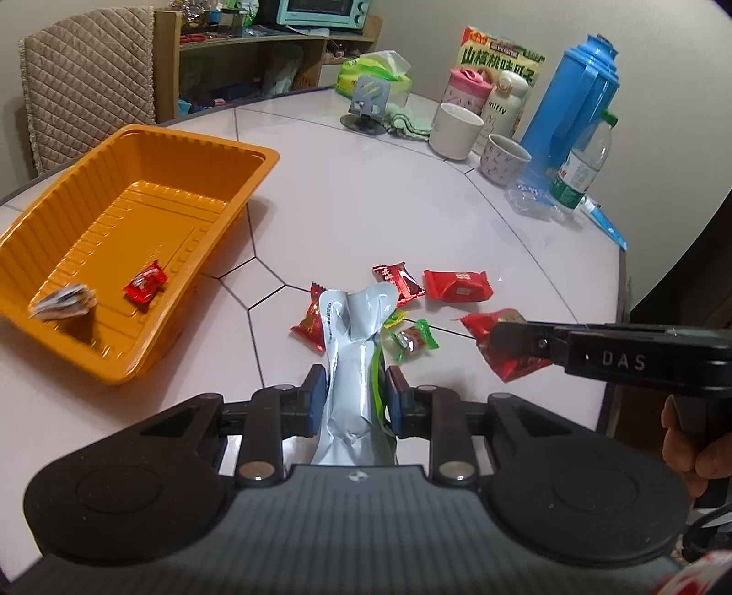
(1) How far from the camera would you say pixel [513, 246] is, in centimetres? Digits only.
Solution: 44.8
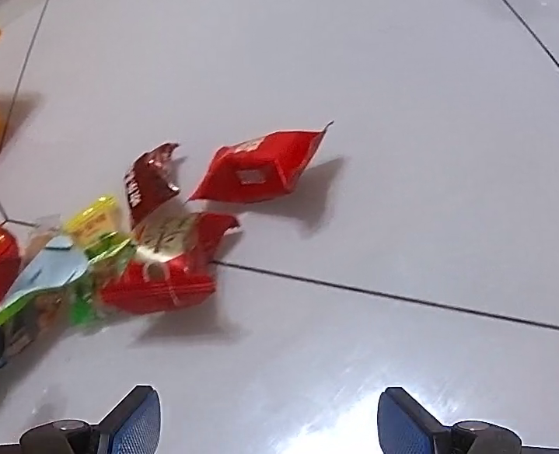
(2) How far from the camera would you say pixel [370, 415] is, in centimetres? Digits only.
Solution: 21.5
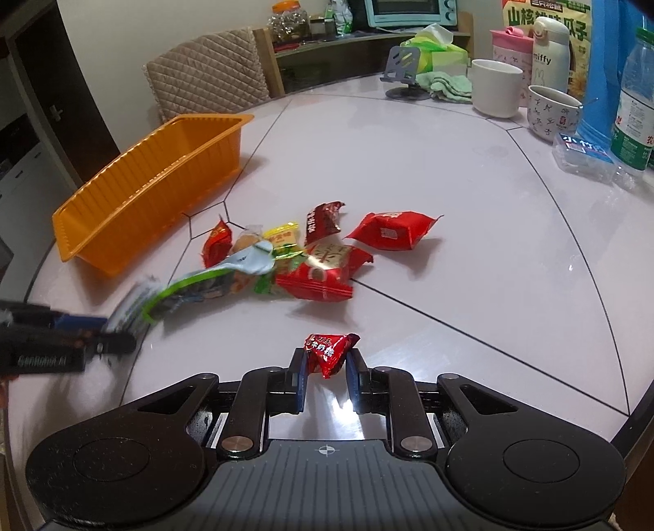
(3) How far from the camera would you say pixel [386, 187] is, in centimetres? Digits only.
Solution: 29.6
